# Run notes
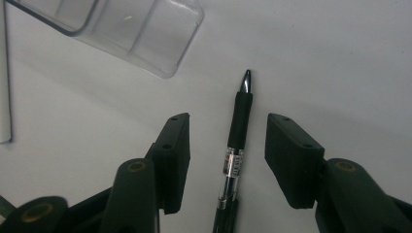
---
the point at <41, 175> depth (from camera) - 19 centimeters
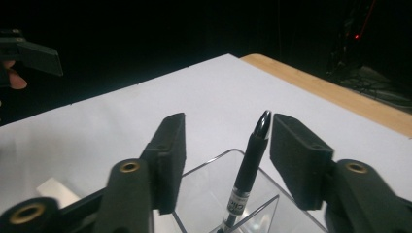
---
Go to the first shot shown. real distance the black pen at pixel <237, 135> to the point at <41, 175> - 18 centimeters
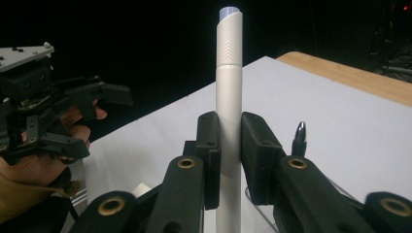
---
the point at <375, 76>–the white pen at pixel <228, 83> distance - 50 centimeters
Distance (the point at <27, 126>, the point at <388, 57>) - 211 centimeters
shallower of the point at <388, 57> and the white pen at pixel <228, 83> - the white pen at pixel <228, 83>
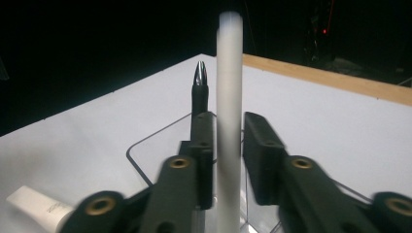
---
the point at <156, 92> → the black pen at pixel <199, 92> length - 29 centimeters
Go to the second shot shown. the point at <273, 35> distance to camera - 138 centimeters
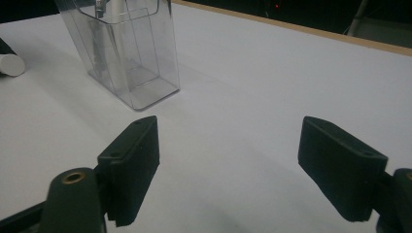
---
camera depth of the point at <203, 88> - 25 centimeters
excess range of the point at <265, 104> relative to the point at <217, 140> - 4 centimeters
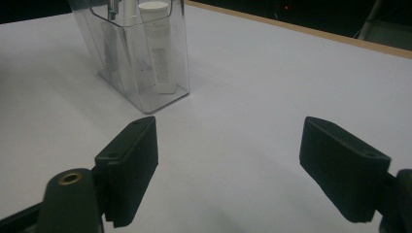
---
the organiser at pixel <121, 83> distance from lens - 21 centimeters
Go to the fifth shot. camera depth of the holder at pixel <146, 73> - 20 centimeters
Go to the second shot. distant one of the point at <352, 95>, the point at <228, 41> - the point at <228, 41>
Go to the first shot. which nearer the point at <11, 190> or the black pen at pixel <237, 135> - the black pen at pixel <237, 135>
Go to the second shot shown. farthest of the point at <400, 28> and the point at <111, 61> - the point at <400, 28>
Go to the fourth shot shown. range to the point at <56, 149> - 30 centimeters
